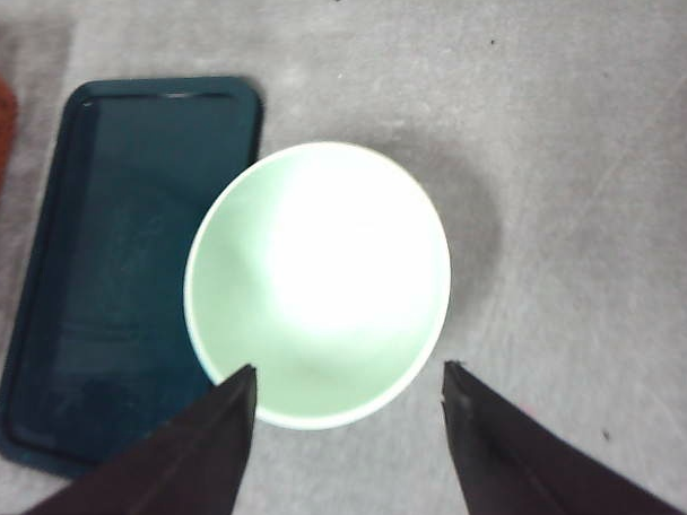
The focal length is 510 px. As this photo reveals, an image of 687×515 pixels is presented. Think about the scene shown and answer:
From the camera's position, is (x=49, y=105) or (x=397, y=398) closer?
(x=397, y=398)

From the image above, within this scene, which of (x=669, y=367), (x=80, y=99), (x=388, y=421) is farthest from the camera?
(x=80, y=99)

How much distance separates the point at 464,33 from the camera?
11.90 inches

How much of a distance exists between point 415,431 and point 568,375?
83mm

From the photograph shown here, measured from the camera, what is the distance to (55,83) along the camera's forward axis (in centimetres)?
40.2

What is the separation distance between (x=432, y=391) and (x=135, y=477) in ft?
0.711

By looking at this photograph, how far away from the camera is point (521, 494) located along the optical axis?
0.263 feet

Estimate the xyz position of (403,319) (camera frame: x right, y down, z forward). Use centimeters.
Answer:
(3.3, 3.4, 28.0)

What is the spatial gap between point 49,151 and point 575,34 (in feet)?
1.208

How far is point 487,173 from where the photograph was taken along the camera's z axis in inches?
11.16

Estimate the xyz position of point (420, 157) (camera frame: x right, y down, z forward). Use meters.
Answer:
(0.045, -0.058, 0.297)

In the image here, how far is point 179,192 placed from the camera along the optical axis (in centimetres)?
34.1

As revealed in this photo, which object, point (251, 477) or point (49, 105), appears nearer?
point (251, 477)

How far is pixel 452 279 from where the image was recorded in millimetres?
280

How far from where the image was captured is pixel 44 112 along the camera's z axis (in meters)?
0.400

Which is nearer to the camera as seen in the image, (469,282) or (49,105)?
(469,282)

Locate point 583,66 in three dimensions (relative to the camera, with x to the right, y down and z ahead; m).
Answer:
(0.130, -0.104, 0.277)

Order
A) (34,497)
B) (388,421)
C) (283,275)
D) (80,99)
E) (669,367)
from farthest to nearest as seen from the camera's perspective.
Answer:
(80,99)
(34,497)
(283,275)
(388,421)
(669,367)

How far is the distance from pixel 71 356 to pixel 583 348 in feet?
1.030

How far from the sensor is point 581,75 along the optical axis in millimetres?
277

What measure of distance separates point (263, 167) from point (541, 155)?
0.149m

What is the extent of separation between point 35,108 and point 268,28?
7.94 inches

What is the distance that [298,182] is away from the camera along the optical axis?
28.6 cm
